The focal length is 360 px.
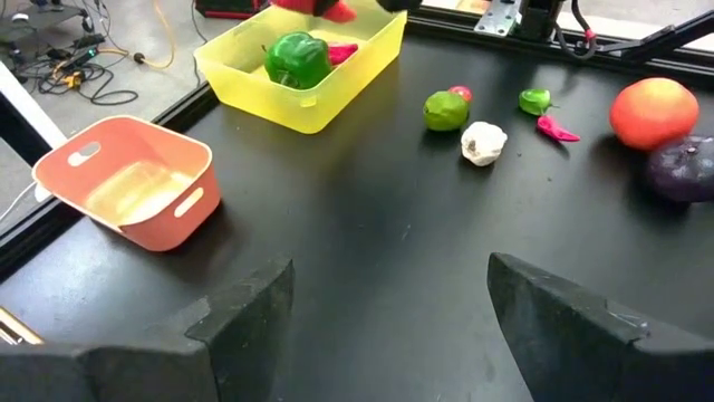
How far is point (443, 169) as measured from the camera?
15.45 inches

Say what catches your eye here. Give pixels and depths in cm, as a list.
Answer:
- green pepper [293,58]: 43.5 cm

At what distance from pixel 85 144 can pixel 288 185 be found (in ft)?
0.679

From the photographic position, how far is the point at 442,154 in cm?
40.7

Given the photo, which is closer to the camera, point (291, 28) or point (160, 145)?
point (160, 145)

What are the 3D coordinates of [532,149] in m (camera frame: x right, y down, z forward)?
(0.195, -0.063, 0.407)

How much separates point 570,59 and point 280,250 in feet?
1.609

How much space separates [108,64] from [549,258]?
280.3cm

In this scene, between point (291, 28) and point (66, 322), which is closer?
point (66, 322)

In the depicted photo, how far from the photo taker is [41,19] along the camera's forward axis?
2.448 meters

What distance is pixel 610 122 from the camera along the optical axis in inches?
15.82

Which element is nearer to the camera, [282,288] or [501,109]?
[282,288]

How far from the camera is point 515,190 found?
369 mm

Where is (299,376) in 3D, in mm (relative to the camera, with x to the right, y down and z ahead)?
(-44, 126, 262)

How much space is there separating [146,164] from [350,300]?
28.0 cm

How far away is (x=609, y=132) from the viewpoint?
16.58 inches

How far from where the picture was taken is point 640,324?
63mm

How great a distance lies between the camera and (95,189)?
374 mm
